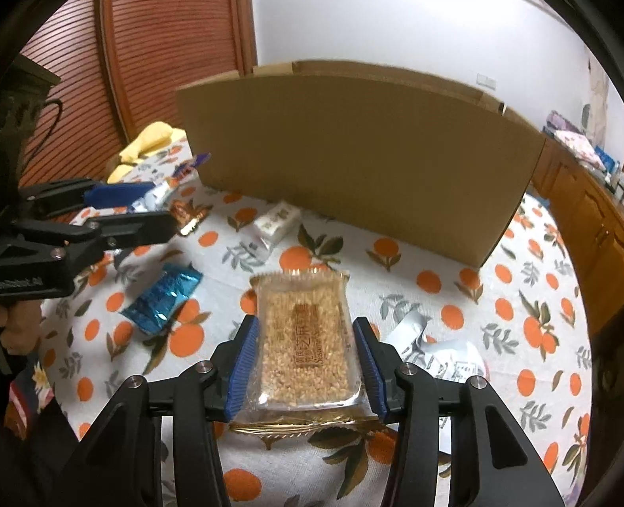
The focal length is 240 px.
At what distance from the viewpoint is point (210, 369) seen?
73 mm

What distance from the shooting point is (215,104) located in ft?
0.551

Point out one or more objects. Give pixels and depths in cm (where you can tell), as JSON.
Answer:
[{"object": "clear sesame bar packet", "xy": [303, 340]}, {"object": "copper foil candy", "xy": [189, 217], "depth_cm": 20.9}, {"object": "silver wrapper", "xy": [439, 352], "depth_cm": 12.4}, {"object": "blue foil candy", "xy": [162, 298], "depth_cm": 13.8}, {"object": "white wrapped snack", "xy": [273, 226], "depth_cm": 18.7}]

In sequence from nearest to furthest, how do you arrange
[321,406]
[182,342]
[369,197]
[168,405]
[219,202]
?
[168,405] < [321,406] < [182,342] < [369,197] < [219,202]

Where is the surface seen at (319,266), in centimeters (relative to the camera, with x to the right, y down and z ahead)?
(0.5, 0.9, 17.7)

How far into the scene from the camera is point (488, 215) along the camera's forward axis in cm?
13.5

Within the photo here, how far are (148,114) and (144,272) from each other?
823 mm

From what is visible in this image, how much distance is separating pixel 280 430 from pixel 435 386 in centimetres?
6.5

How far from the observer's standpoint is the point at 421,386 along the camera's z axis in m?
0.067

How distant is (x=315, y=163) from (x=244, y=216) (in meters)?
0.086

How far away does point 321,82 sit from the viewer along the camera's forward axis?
12.4 centimetres

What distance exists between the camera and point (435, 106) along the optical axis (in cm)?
10.5

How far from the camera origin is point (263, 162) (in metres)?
0.197

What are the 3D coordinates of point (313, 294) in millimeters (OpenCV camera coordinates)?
(1, 21, 124)

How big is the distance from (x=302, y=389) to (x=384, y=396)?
38mm

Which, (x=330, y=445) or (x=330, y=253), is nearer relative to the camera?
(x=330, y=445)

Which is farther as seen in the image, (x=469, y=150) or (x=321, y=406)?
(x=469, y=150)

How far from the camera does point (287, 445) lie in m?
0.096
